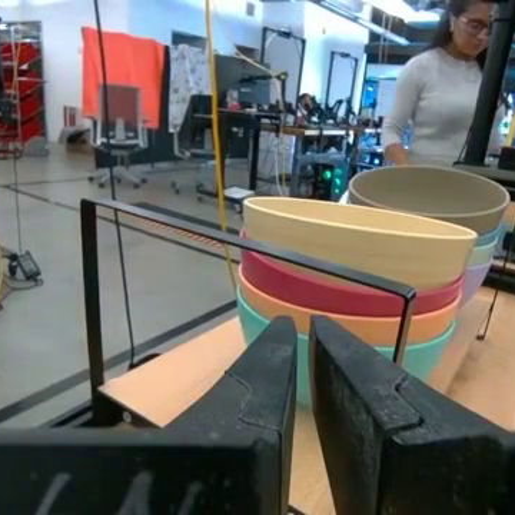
Operator: How far in front of the end effector tip, along its axis, is the small olive-grey plastic bowl seen at [445, 193]?
Robot: For the fingertips to be even with the small olive-grey plastic bowl seen at [445, 193], the arm must advance 394 mm.
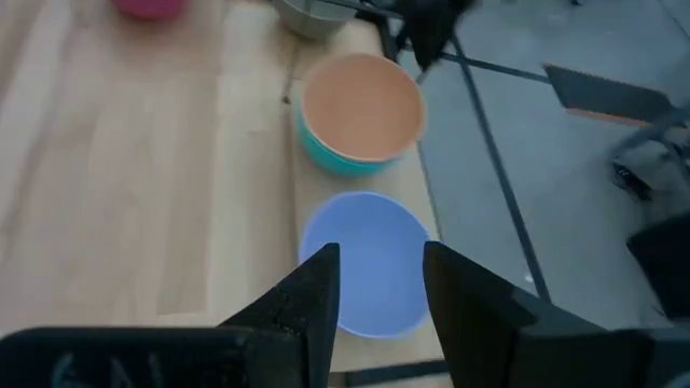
Operator: How far in front of the end effector tip, along its axis, is the blue bowl seen at [362, 221]?
Robot: For the fingertips to be even with the blue bowl seen at [362, 221], the arm must advance 265 mm.
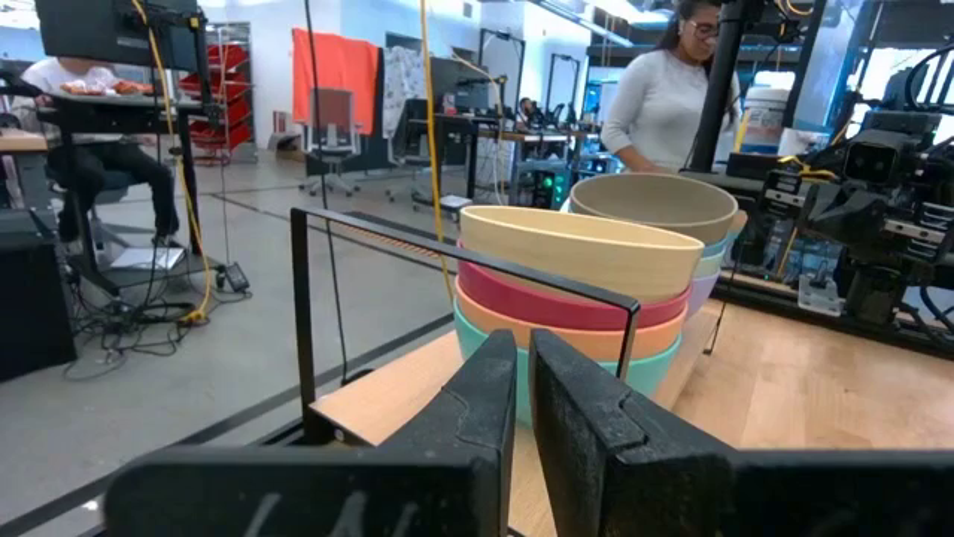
Operator: How far in front of the end effector tip, along its axis, is the blue bowl seen at [650, 367]?
Robot: For the fingertips to be even with the blue bowl seen at [650, 367], the arm must advance 151 mm.
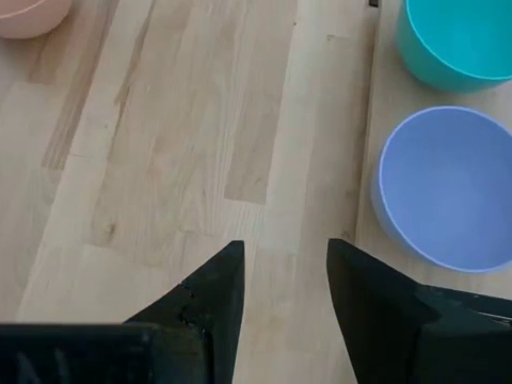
Operator: How far in front of the end effector tip, along its axis, is the blue bowl seen at [457, 196]?
Robot: For the fingertips to be even with the blue bowl seen at [457, 196], the arm must advance 231 mm.
